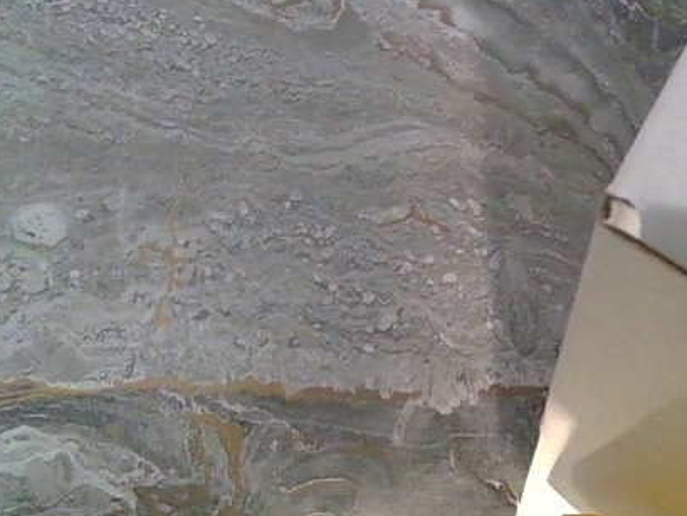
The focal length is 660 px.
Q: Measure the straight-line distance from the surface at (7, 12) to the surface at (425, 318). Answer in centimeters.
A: 12.4 centimeters.
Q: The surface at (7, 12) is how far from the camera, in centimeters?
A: 16.9 centimeters.
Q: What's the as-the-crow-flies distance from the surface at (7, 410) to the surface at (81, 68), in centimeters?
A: 8.2 centimeters.
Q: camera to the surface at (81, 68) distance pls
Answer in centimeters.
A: 17.0 centimeters.
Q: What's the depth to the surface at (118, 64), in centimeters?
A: 17.2 centimeters.
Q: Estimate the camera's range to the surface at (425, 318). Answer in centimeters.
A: 17.4 centimeters.
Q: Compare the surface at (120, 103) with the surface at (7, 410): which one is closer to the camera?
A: The surface at (7, 410).
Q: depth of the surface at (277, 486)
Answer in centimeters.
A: 15.1 centimeters.
